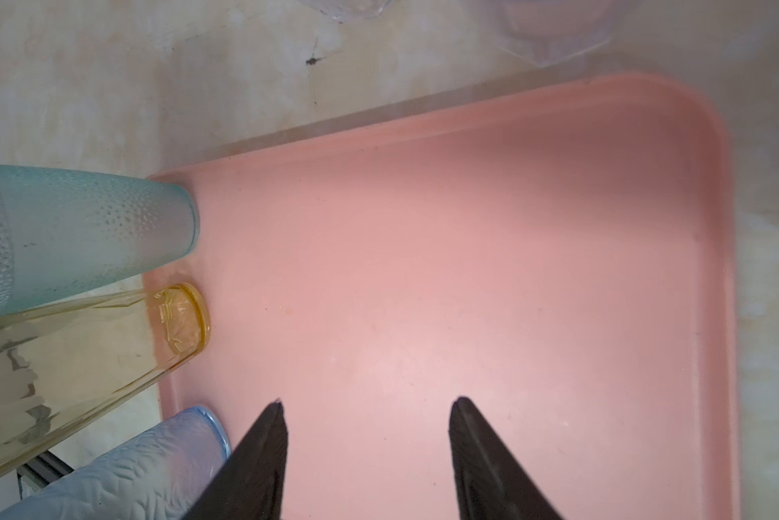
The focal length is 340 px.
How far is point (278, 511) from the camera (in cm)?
8.6
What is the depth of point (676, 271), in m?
0.140
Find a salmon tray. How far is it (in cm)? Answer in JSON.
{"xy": [499, 251], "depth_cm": 17.2}
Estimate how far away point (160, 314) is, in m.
0.268
